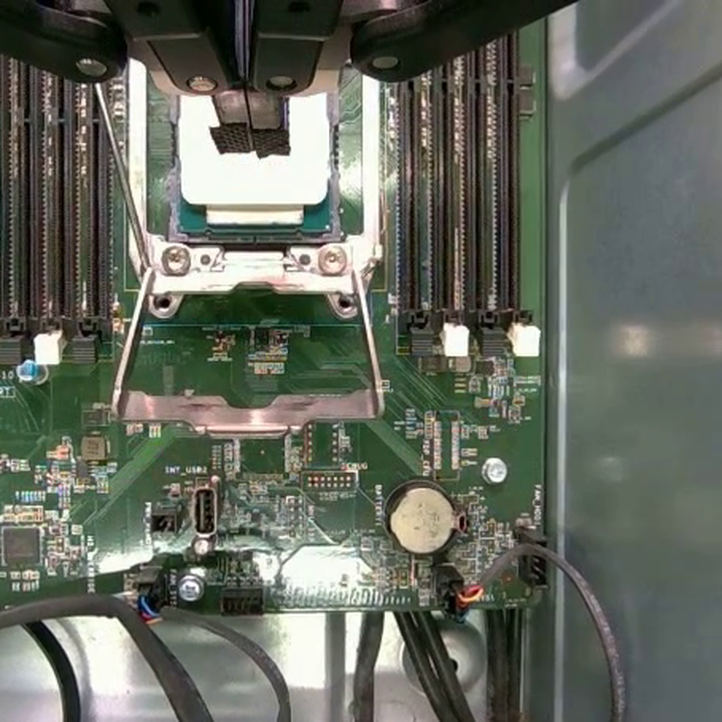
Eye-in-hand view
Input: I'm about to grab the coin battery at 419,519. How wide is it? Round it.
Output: Approximately 2 centimeters.
